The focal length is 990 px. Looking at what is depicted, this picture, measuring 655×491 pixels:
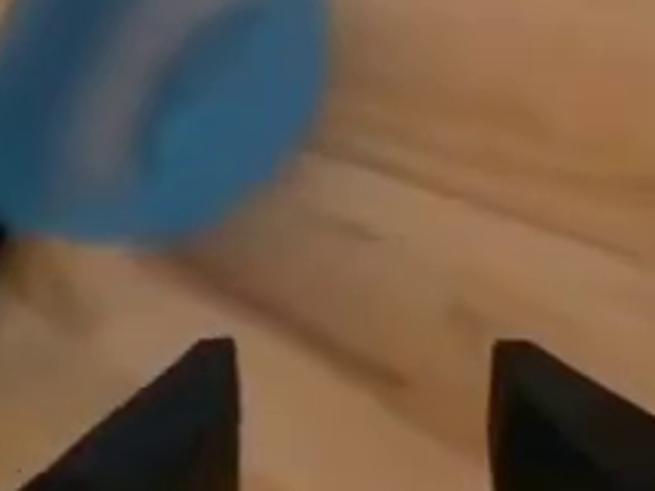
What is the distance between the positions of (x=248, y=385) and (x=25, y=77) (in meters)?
0.166

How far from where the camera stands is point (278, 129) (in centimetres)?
35.7

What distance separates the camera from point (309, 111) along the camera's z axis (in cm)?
35.8

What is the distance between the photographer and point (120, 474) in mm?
71

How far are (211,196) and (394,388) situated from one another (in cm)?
9.9

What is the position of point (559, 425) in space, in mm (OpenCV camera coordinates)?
(19, 15, 84)

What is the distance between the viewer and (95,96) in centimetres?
43.5

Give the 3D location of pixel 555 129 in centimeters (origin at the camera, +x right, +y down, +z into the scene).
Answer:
(7.2, -3.7, 31.9)

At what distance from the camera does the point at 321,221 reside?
36.6 centimetres

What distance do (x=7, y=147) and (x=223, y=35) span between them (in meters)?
0.107

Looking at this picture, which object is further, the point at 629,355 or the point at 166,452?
the point at 629,355

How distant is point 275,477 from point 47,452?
12.4 cm

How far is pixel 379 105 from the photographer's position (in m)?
0.368

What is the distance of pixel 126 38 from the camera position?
44.1 cm

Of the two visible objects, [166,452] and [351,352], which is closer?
[166,452]

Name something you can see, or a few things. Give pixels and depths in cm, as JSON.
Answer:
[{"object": "light blue bowl", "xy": [144, 41], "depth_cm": 44.7}]

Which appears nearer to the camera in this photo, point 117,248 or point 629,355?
point 629,355

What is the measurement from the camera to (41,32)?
1.369ft
